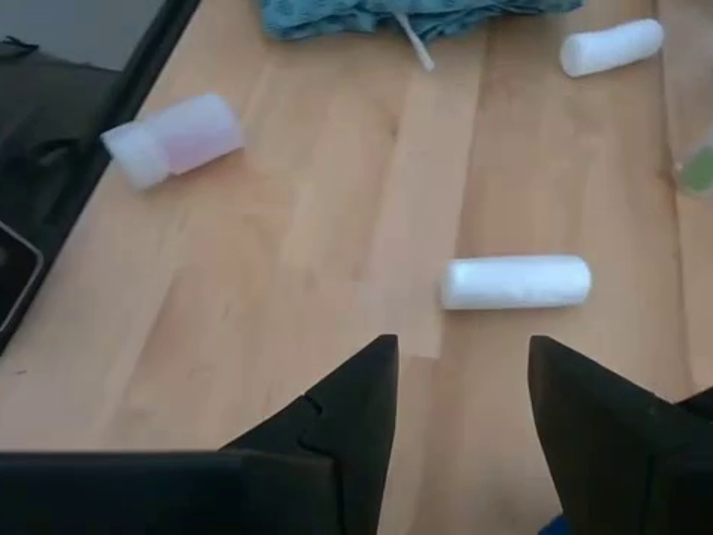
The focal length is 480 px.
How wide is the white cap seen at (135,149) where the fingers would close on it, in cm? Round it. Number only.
2

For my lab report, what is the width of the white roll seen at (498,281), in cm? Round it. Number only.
3

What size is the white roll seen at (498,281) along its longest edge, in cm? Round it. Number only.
8

